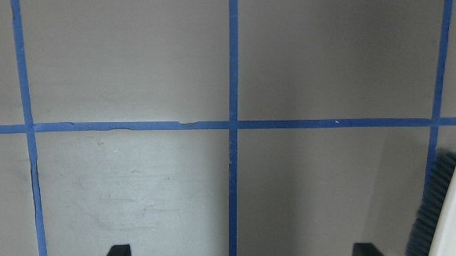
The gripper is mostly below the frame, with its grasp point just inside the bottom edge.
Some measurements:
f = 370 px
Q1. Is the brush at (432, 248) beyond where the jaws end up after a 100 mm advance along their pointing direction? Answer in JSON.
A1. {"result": true}

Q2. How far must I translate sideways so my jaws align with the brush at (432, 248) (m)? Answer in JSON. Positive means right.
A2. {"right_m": 0.231}

